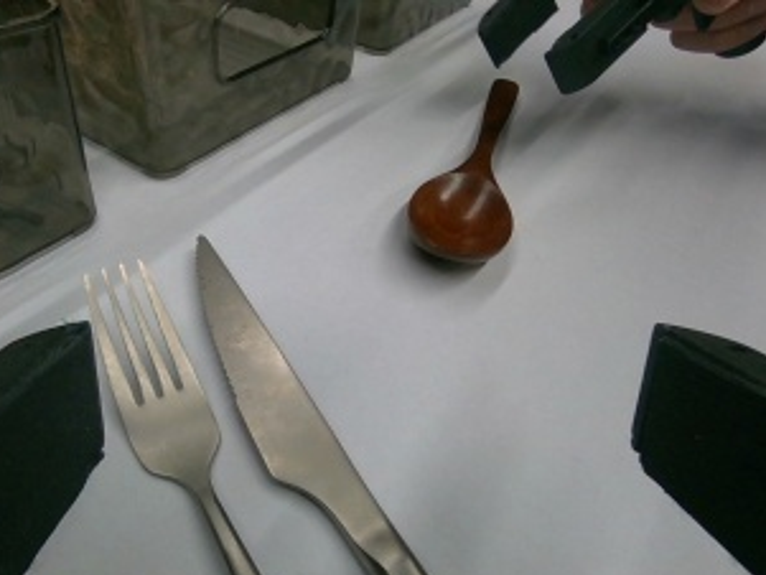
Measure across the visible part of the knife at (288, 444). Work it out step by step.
Real size ≈ 2.1 cm
Opposite edges: (264, 460), (324, 421)
Size in the image = √((324 − 264)² + (460 − 421)²) = 72 px
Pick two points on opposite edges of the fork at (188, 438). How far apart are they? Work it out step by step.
Real size ≈ 2.3 cm
Opposite edges: (137, 459), (217, 427)
Size in the image = √((217 − 137)² + (459 − 427)²) = 86 px
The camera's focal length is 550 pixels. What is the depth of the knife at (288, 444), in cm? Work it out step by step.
Depth = focal length × real size / size in the image = 550 × 2.1 / 72 = 16.0 cm
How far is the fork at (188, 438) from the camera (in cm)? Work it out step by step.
Depth = focal length × real size / size in the image = 550 × 2.3 / 86 = 14.7 cm
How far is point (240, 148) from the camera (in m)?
0.259
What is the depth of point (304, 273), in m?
0.206
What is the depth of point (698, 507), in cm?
7.8
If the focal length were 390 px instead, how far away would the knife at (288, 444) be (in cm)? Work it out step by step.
Depth = focal length × real size / size in the image = 390 × 2.1 / 72 = 11.4 cm
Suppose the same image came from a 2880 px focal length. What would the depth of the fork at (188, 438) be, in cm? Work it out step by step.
Depth = focal length × real size / size in the image = 2880 × 2.3 / 86 = 77.0 cm
